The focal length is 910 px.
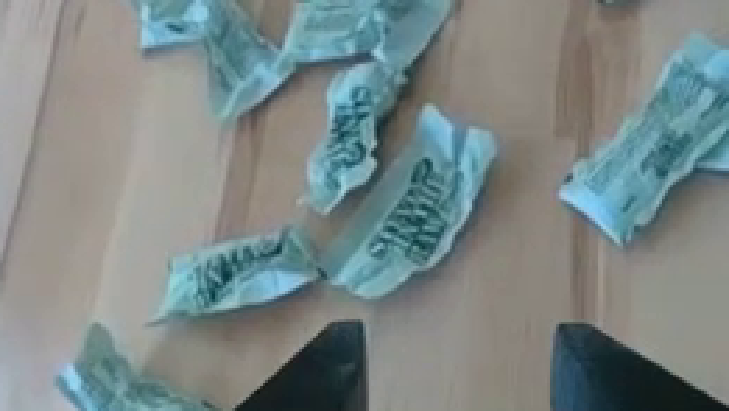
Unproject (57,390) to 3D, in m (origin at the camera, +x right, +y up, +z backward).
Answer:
(-0.099, -0.060, -0.294)

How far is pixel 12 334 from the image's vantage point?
0.312m

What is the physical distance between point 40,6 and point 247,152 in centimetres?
14.0

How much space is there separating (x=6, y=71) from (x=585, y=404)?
33.4 cm

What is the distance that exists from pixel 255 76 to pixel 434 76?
6.3cm

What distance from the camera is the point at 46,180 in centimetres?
33.4

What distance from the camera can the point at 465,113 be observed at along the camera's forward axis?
264 mm

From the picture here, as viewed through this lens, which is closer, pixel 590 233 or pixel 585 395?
pixel 585 395

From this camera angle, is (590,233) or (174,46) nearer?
(590,233)

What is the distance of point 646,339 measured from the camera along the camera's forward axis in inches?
8.56

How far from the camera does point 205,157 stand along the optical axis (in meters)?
0.303

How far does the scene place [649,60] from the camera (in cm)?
24.5

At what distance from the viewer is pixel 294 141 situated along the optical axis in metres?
0.290

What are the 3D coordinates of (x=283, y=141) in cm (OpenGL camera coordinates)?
(-2.6, 2.1, -29.1)

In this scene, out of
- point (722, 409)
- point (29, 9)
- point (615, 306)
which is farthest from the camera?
point (29, 9)

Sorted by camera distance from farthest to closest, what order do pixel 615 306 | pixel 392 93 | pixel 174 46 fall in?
1. pixel 174 46
2. pixel 392 93
3. pixel 615 306

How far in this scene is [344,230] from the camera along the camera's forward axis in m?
0.262

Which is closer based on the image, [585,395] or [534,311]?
[585,395]

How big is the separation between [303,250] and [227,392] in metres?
0.047

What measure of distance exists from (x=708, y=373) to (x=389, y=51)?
131mm

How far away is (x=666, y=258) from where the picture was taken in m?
0.223

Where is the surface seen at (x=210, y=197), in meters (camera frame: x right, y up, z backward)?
(-0.050, 0.003, -0.296)

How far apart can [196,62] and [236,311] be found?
0.320 ft
